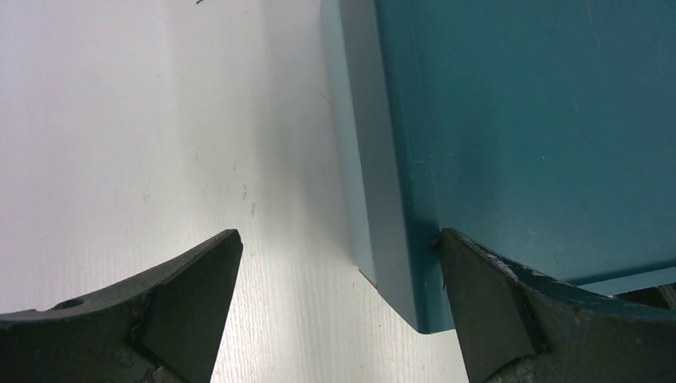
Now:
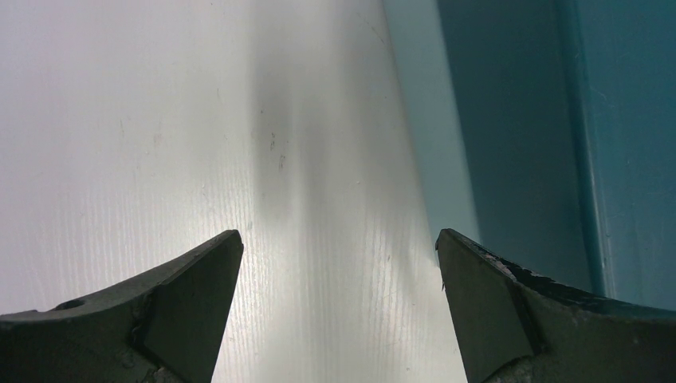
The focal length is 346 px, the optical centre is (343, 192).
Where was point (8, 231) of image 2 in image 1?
[14, 288]
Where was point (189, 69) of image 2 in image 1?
[172, 139]
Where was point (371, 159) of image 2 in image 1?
[330, 200]
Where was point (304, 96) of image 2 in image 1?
[269, 153]
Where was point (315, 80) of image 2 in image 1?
[277, 139]
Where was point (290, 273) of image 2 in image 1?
[267, 306]
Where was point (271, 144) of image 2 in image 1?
[244, 195]
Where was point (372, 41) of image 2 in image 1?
[322, 104]
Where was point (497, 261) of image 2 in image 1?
on the gripper
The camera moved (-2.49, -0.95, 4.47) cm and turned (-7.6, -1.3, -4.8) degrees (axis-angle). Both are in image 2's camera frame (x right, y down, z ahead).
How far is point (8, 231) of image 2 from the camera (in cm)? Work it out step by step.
In image 1: (14, 288)
Lens distortion: small
Without the rotation = (14, 288) rotated by (7.6, 1.3, 4.8) degrees = (31, 213)
Shift in x = 31 - 8 = 23 px
Pixels from centre = 31 - 343 = -312 px
Depth = (focal length * move right - pixels from centre * move ahead) / shift = (346 * (-2.49) - (-312) * 4.47) / 23 = (-861.54 - (-1394.64)) / 23 = 533.1 / 23 = 23.2 cm
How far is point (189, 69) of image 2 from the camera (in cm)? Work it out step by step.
In image 1: (172, 139)
Lens distortion: small
Without the rotation = (172, 139) rotated by (7.6, 1.3, 4.8) degrees = (183, 77)
Shift in y = 77 - 69 = 8 px, too small to triangulate
Depth by eye ~ 23.6 cm
